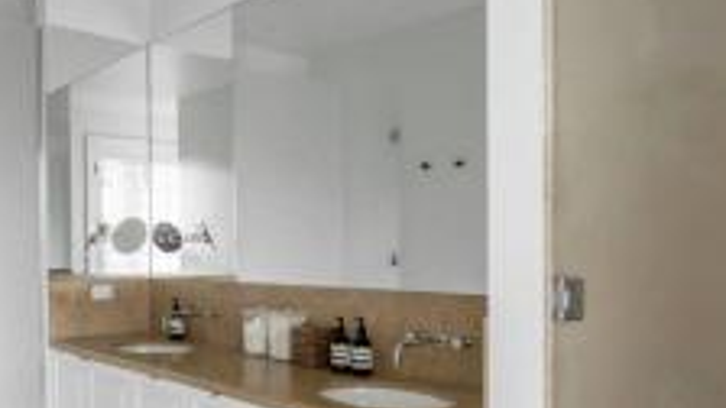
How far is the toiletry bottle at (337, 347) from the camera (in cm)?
255.3
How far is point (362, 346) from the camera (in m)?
2.494
